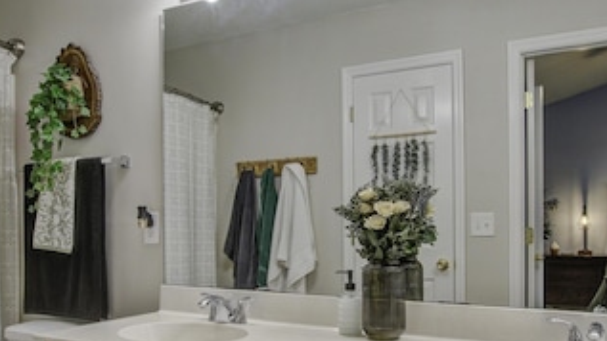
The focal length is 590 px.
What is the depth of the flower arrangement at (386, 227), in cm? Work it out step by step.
Edge pixels: (334, 212), (433, 212)
Physical size ≈ 29.5 cm
Size in the image = 433 − 334 = 99 px
Depth = focal length × physical size / size in the image = 590 × 29.5 / 99 = 175.8 cm
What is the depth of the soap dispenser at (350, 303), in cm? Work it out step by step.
Edge pixels: (347, 269), (350, 336)
Physical size ≈ 20.8 cm
Size in the image = √((350 − 347)² + (336 − 269)²) = 67 px
Depth = focal length × physical size / size in the image = 590 × 20.8 / 67 = 183.2 cm
